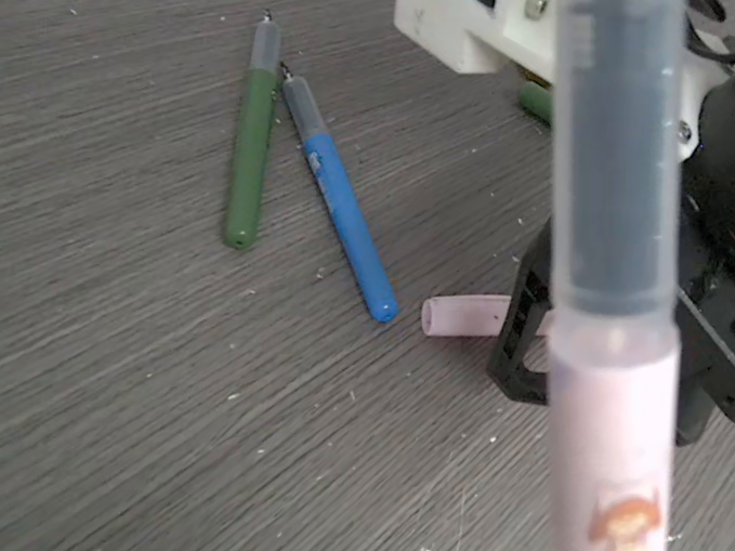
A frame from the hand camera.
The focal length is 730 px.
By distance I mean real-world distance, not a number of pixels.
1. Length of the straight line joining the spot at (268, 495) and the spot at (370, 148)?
Roughly 0.15 meters.
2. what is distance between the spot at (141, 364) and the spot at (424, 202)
Roughly 0.13 meters.
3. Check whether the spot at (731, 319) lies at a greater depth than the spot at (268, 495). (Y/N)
N.
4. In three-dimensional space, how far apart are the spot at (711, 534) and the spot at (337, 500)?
Roughly 0.14 meters.
